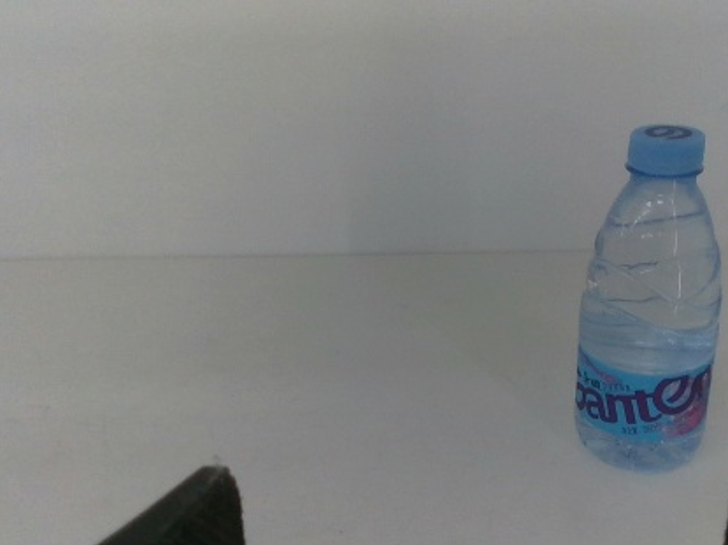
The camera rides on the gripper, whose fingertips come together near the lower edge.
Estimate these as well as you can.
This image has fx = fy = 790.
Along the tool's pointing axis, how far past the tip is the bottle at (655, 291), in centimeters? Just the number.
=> 24.5
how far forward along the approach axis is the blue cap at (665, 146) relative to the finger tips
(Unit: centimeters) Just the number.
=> 24.3
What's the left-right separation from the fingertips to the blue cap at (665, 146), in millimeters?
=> 88 right
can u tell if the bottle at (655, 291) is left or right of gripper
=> right
